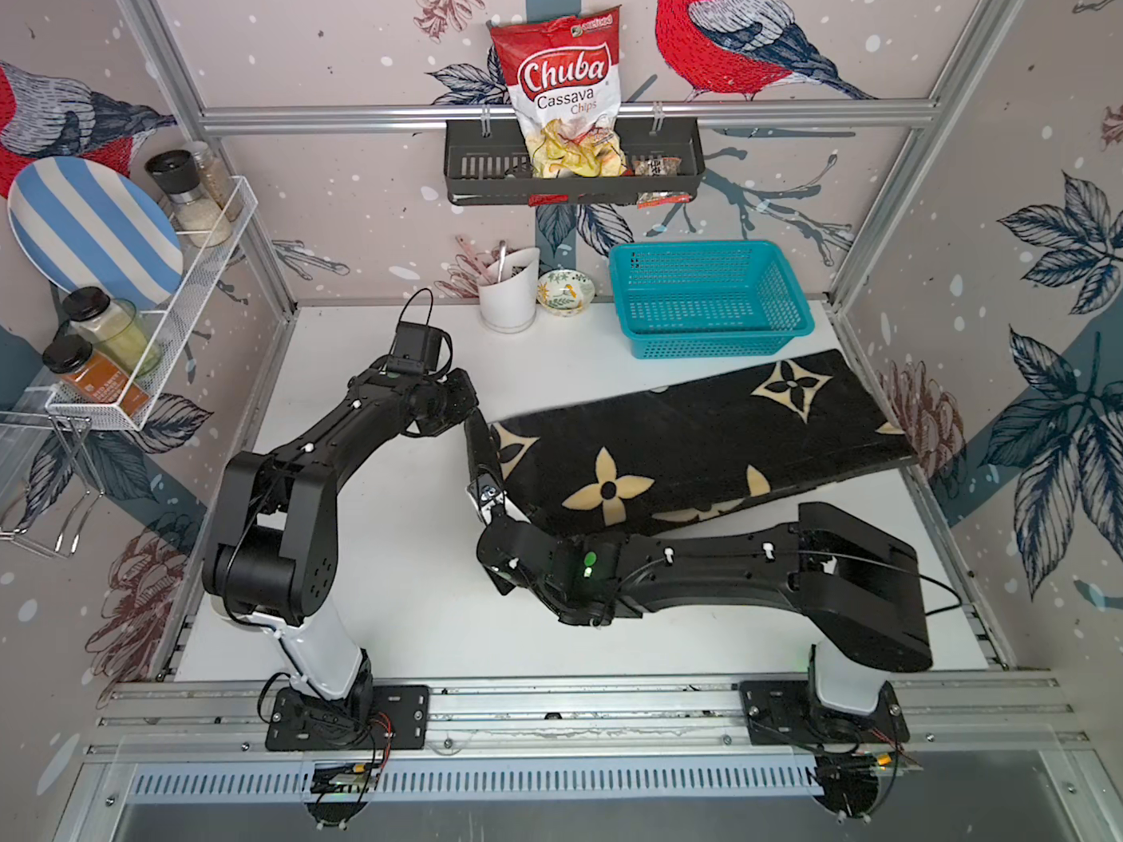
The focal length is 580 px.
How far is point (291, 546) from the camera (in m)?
0.479
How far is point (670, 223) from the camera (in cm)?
117.4
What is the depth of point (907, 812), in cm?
68.6
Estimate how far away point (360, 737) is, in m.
0.723
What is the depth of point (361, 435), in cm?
59.0
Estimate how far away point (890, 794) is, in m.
0.689
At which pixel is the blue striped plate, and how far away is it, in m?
(80, 223), 0.715 m
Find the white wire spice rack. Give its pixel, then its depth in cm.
(106, 368), 63.8 cm
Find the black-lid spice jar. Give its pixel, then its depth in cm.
(175, 172), 79.6 cm
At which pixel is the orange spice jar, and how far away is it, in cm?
(85, 372), 61.3 cm
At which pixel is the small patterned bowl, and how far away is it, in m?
(562, 292), 1.235 m
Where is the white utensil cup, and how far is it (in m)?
(508, 291), 1.094 m
